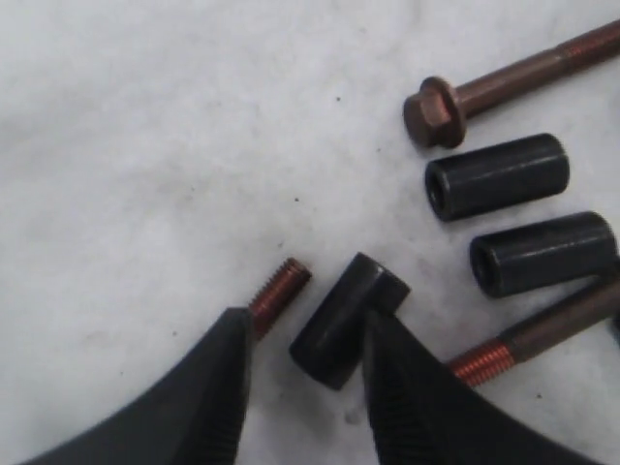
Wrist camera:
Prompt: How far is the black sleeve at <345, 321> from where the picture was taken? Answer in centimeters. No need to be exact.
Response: 13 cm

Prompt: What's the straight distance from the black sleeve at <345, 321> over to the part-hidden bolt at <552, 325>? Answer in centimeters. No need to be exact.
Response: 6 cm

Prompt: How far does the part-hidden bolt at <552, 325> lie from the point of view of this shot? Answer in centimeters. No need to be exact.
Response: 14 cm

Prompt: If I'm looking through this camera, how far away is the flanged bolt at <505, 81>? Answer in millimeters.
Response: 136 mm

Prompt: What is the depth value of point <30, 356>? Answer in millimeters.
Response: 133 mm

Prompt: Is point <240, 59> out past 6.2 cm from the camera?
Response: Yes

